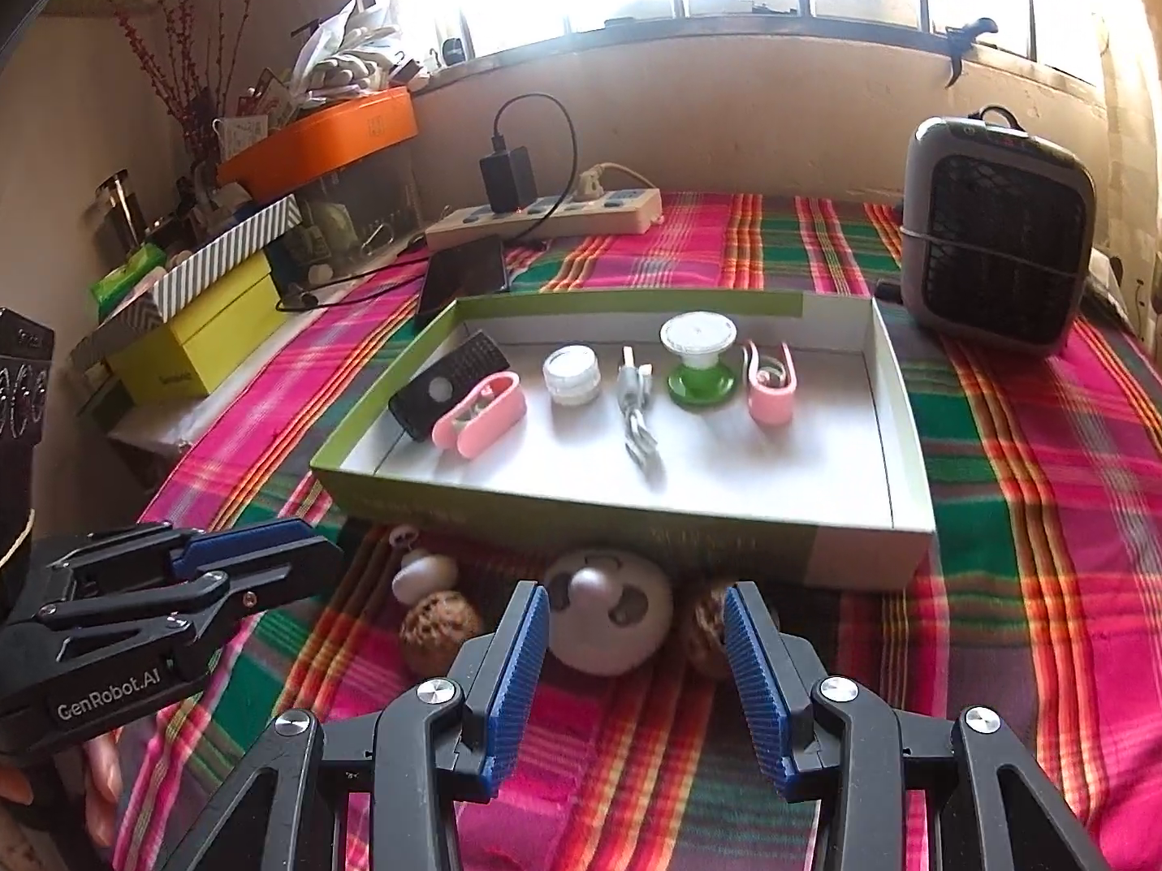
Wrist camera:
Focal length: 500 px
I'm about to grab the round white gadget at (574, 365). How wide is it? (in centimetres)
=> 2.6 cm
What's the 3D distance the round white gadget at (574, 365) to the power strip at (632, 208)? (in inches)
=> About 9.9 in.
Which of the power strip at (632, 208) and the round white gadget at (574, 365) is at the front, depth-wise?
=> Looks like the round white gadget.
